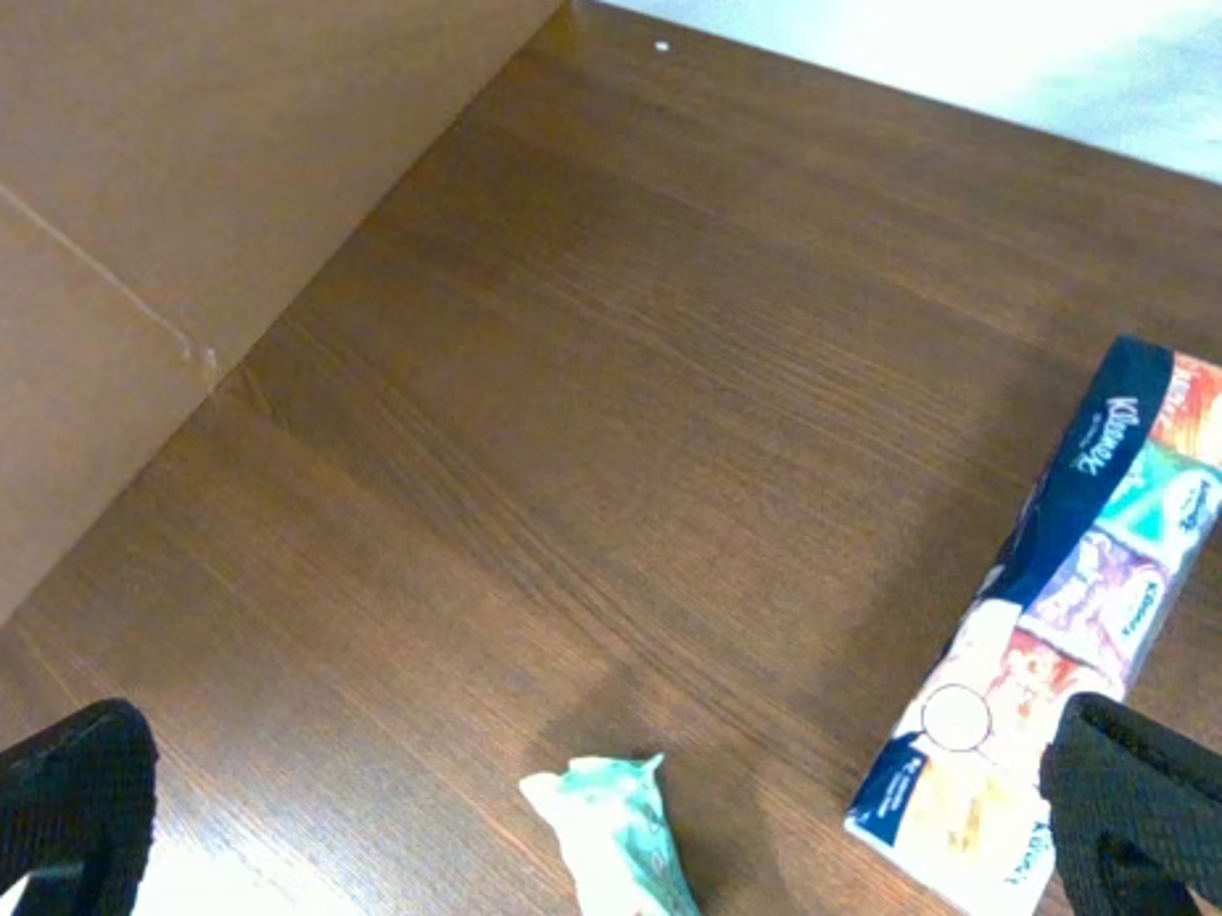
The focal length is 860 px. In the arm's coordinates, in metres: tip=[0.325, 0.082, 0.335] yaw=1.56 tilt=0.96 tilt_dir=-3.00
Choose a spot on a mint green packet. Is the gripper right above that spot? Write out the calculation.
Mint green packet: at (597, 806)
Spot straight below the gripper: (787, 857)
Gap right in the image ~ -0.078 m
Gap up in the image ~ 0.019 m
Image right, in the arm's axes = (cos(yaw), sin(yaw)) = (cos(1.56), sin(1.56)) = (0.011, 1.000)
Image up, in the arm's axes = (-sin(yaw), cos(yaw)) = (-1.000, 0.011)
Move = gap right * image right + gap up * image up = -0.078 * (0.011, 1.000) + 0.019 * (-1.000, 0.011) = (-0.020, -0.078) m
Goal = tip + move = (0.325, 0.082) + (-0.020, -0.078) = (0.305, 0.004) m
Length of the move = sqrt((-0.020)**2 + (-0.078)**2) = 0.081 m
Lined up (within 0.02 m)? 0.081 >= 0.02, so no
